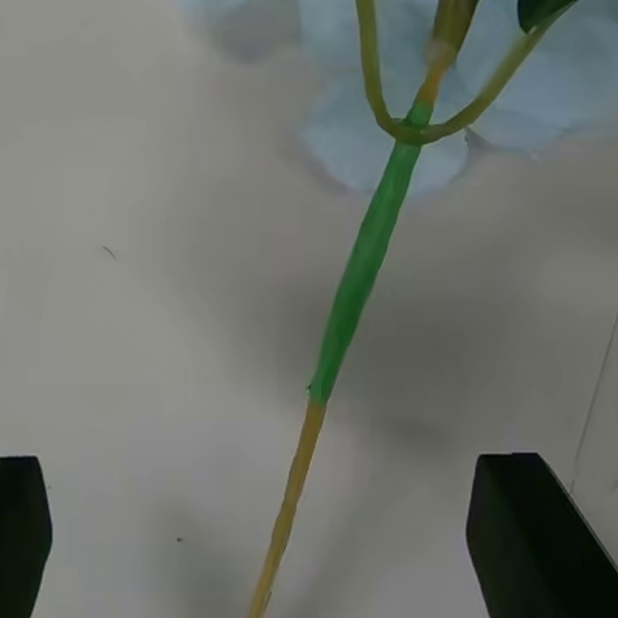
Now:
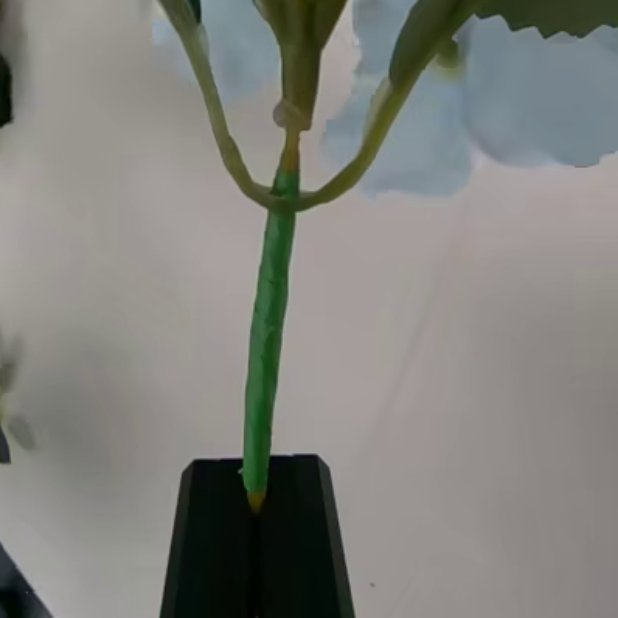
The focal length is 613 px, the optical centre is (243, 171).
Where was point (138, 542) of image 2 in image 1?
out of view
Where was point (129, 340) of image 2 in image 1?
out of view
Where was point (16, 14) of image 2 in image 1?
out of view
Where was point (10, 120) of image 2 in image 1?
out of view
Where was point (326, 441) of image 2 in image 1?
out of view
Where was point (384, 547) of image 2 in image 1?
out of view
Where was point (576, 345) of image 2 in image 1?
out of view
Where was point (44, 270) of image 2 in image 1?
out of view
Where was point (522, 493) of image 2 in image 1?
out of view
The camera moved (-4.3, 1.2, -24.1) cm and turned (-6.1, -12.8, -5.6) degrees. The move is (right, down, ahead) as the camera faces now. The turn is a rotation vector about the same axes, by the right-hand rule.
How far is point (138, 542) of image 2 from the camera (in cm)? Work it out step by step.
Match in image 1: out of view, so can't triangulate
Depth ≈ 46.7 cm
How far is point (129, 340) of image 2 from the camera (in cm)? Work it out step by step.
Match in image 1: out of view, so can't triangulate
Depth ≈ 48.5 cm
